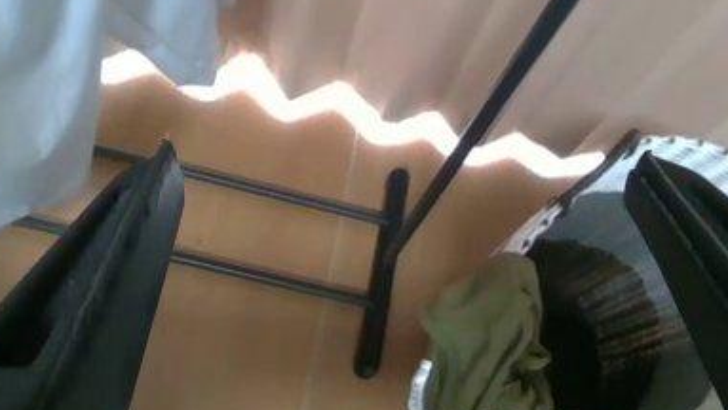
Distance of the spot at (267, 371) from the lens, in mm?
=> Estimated at 990 millimetres.
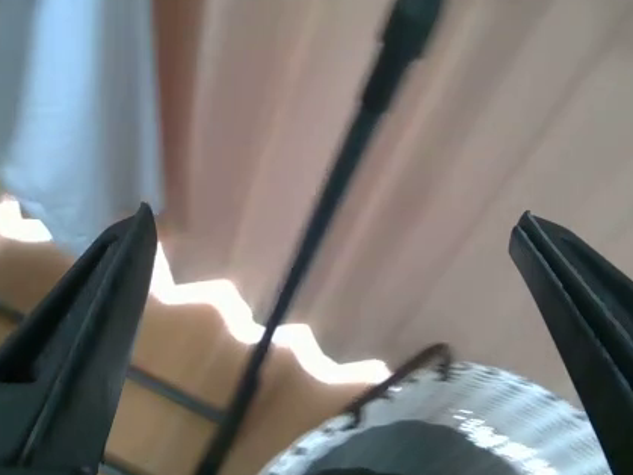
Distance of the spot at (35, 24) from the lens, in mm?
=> Estimated at 500 millimetres.
